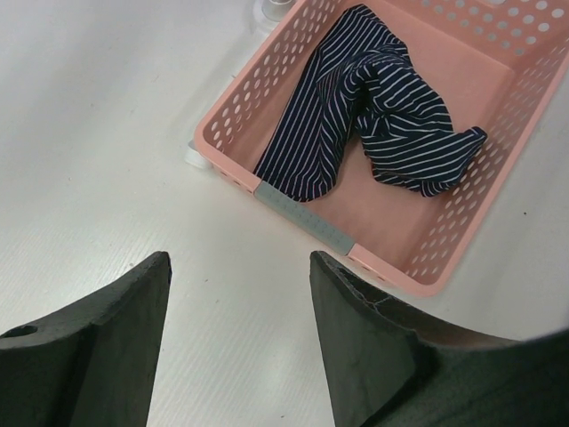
**Question:** Are the robot's fingers to the right of the navy striped underwear at (363, 95)?
**Answer:** No

**Question:** In terms of the image's left and right, which way does the navy striped underwear at (363, 95) go to reach the pink basket at (494, 48)?
**Answer:** right

**Question:** Does pushing the gripper 30 centimeters ahead make its fingertips overshoot the navy striped underwear at (363, 95)?
**Answer:** Yes

**Question:** Is a 70 centimeters forward movement of the gripper going to overshoot the pink basket at (494, 48) with the fingertips?
**Answer:** Yes

